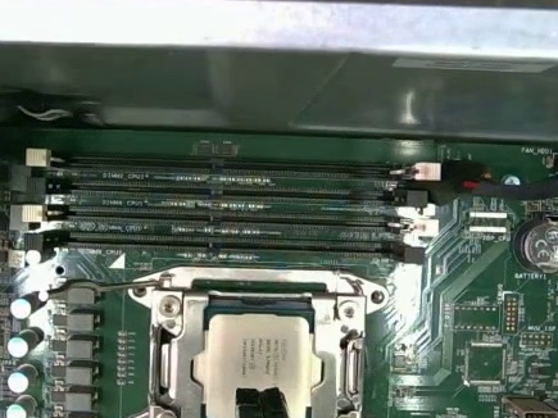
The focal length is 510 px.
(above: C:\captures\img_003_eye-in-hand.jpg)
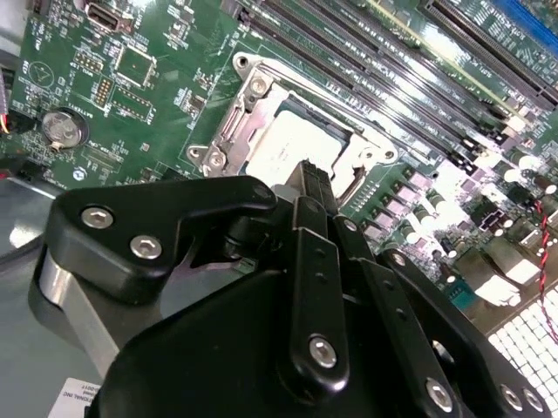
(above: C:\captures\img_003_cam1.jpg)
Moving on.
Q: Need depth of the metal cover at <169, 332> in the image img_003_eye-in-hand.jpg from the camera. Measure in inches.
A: 8 inches
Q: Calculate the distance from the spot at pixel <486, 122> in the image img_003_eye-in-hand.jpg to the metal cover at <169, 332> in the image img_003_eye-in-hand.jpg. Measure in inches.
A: 5 inches
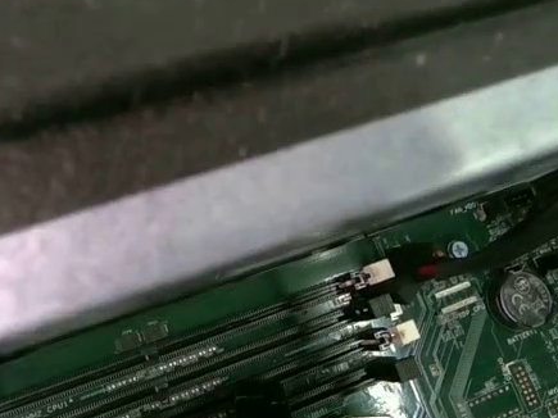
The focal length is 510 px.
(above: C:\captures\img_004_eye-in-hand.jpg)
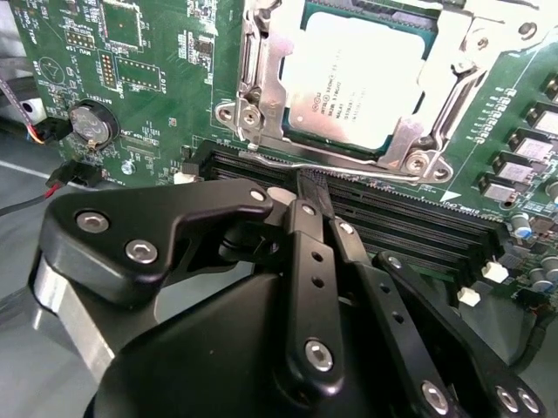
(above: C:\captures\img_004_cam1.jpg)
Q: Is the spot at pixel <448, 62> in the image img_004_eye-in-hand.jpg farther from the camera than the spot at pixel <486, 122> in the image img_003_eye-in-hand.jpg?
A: Nope
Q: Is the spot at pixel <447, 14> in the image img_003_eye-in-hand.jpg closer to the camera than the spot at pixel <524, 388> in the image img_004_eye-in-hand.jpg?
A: Yep
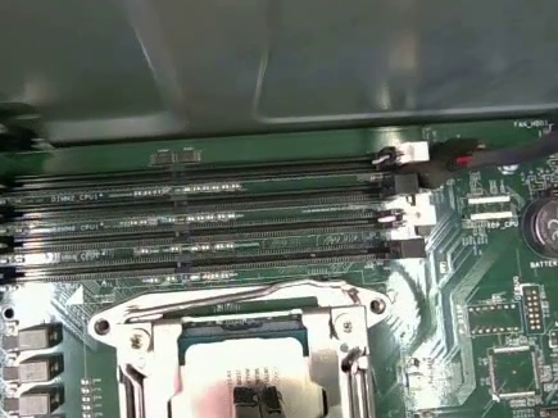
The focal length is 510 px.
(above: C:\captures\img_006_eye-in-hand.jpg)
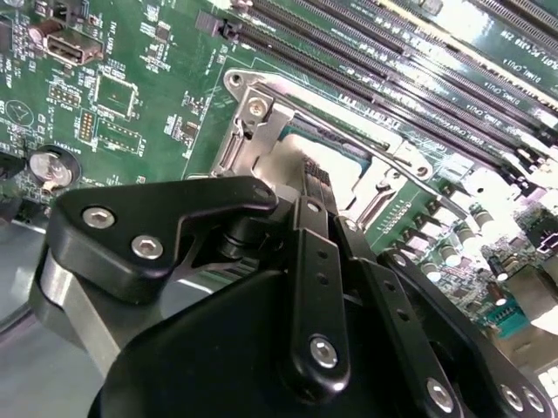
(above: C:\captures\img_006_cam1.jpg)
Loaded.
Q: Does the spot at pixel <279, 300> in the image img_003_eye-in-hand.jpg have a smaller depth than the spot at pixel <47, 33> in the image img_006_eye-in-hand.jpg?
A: Nope
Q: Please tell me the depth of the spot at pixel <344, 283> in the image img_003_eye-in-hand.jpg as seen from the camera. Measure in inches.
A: 8 inches
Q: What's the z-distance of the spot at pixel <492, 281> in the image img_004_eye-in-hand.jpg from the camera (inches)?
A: 8 inches
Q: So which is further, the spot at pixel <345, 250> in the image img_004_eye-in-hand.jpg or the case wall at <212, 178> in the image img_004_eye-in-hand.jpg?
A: The spot at pixel <345, 250> in the image img_004_eye-in-hand.jpg
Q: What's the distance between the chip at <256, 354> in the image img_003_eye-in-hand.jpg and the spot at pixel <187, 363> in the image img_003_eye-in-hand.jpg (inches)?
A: 1 inch
